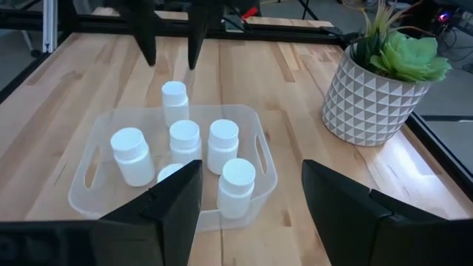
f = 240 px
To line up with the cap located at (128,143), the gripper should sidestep left.
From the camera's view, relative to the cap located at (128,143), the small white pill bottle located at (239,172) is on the right.
